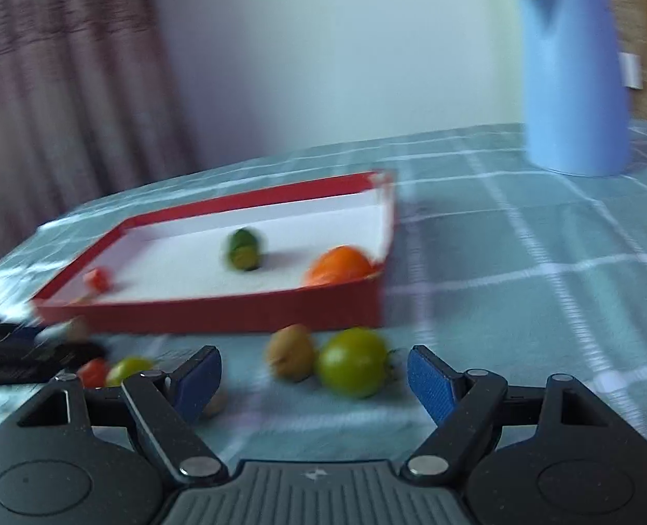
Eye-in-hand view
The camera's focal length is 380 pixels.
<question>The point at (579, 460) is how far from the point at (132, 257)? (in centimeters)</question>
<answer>approximately 44.4 centimeters</answer>
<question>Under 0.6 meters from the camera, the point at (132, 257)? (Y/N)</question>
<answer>Y</answer>
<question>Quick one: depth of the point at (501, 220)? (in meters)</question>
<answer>approximately 0.308 meters</answer>
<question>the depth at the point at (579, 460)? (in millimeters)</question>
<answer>approximately 51 millimeters</answer>
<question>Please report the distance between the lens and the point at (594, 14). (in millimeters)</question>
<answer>approximately 279 millimeters</answer>
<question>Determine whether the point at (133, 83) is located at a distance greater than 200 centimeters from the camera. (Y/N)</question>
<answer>N</answer>
